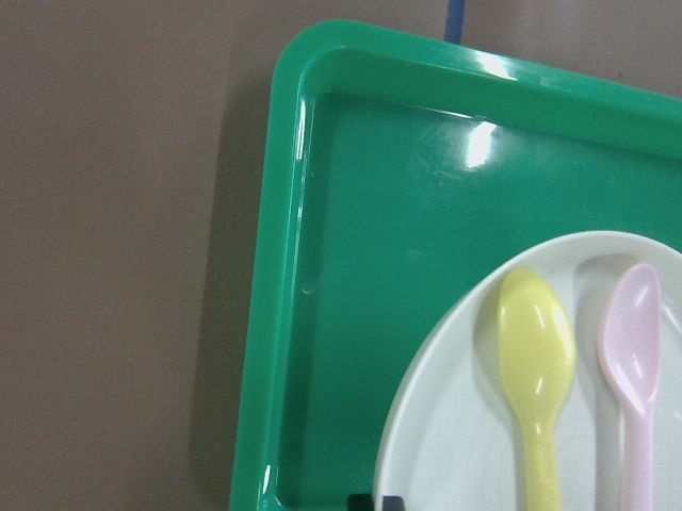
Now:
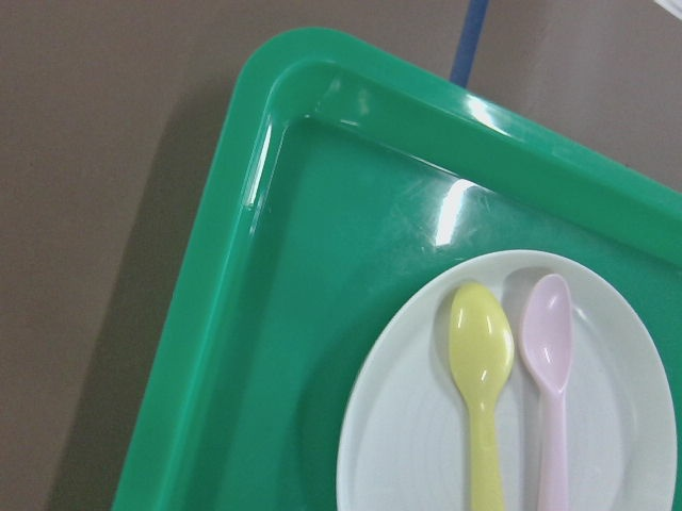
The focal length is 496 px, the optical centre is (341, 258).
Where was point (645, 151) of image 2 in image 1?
[639, 59]
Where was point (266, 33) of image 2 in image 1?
[285, 24]
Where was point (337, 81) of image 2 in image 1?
[350, 60]
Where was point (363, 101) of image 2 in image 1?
[375, 71]
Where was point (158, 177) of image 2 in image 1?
[223, 162]
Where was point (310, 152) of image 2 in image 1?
[337, 120]
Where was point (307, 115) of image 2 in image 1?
[329, 90]
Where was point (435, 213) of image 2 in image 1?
[448, 152]
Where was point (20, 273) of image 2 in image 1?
[140, 252]
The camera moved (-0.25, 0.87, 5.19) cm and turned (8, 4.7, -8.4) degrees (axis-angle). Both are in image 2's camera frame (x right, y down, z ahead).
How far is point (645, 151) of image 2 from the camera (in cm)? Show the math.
In image 1: (639, 59)
Lens distortion: small
Corrected for the turn = (639, 59) rotated by (-8, -4.7, 8.4) degrees = (595, 181)
Shift in x = 595 − 645 = -50 px
Pixels from centre = 595 − 341 = 254 px
Depth = (focal length × move right − pixels from centre × move ahead) ÷ shift = (496 × (-0.25) − 254 × 5.19) ÷ (-50) = (-124 − 1318.26) ÷ (-50) = -1442.26 ÷ (-50) = 28.8 cm
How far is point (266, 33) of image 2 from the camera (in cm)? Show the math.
In image 1: (285, 24)
Lens distortion: small
Corrected for the turn = (285, 24) rotated by (-8, -4.7, 8.4) degrees = (276, 94)
Shift in y = 94 − 33 = 61 px
Pixels from centre = 94 − 258 = -164 px
Depth = (focal length × move down − pixels from centre × move ahead) ÷ shift = (496 × 0.87 − (-164) × 5.19) ÷ 61 = (431.52 − (-851.16)) ÷ 61 = 1282.68 ÷ 61 = 21.0 cm
